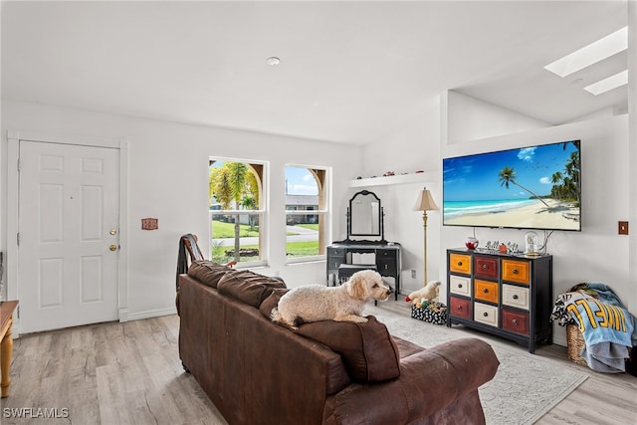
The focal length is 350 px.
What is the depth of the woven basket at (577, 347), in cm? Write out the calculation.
Endpoints: (573, 324), (578, 364)
Real size ~ 33.8 cm
Apparent size = sqrt((578 - 573)**2 + (364 - 324)**2) = 40 px
Distance from the camera = focal length * real size / apparent size = 350 * 33.8 / 40 = 295.7 cm
